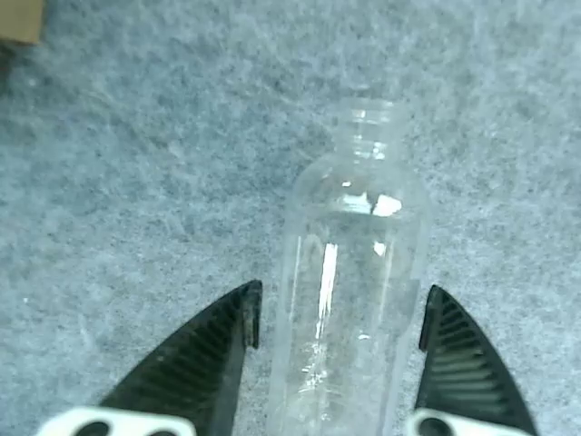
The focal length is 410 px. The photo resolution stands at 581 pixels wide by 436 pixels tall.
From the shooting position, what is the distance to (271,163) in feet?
0.42

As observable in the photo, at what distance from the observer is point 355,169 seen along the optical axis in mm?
132

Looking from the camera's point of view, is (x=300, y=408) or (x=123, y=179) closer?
(x=123, y=179)

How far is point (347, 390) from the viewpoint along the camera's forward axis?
148mm

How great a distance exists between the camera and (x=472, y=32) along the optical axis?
12.3 centimetres

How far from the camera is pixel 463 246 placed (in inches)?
5.61

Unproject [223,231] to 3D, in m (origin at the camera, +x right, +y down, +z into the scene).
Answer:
(-0.025, 0.004, 0.135)

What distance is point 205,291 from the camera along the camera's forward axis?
0.14 metres

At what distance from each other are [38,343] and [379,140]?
134 mm

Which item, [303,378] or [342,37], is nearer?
[342,37]

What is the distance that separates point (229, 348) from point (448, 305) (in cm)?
6.0

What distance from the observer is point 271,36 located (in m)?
0.12

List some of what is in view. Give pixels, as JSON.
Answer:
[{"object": "clear uncapped bottle", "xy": [353, 272]}]

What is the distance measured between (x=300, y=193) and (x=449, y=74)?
5.9cm

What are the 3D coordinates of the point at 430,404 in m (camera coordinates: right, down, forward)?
(0.026, 0.037, 0.081)

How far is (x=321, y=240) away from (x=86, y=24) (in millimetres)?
94

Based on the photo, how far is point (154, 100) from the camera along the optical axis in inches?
4.79
